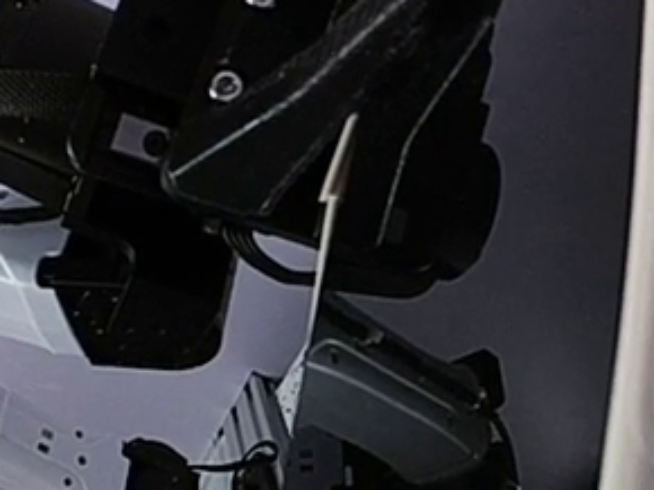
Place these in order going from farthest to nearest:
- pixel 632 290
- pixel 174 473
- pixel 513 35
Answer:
pixel 174 473 → pixel 513 35 → pixel 632 290

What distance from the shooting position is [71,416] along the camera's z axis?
745 mm

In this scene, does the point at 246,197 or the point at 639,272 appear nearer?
the point at 639,272

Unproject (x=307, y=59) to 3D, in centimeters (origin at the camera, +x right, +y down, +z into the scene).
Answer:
(-0.4, -3.0, 12.4)

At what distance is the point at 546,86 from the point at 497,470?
3.9cm

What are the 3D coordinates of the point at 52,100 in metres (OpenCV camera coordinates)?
(-0.084, -0.044, 0.224)

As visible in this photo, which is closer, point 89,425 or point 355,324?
point 355,324

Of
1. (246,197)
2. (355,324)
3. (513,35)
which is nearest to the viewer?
(513,35)

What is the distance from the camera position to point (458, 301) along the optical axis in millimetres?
86

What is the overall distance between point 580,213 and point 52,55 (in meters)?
0.200

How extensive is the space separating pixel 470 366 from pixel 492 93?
3.4 centimetres

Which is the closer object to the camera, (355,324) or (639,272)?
(639,272)

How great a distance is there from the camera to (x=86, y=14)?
23.1 cm

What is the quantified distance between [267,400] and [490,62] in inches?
25.26

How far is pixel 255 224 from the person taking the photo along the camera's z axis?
0.165 meters

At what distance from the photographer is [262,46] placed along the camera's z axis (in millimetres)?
152

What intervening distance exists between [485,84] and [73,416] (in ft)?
2.407

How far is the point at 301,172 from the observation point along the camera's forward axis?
148 millimetres

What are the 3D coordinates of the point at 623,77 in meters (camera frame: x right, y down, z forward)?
(0.024, -0.014, 0.060)

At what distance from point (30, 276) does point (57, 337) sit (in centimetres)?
2.8

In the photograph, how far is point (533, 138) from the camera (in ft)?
0.252

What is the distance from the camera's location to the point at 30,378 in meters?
0.720

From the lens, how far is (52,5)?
22.8 centimetres
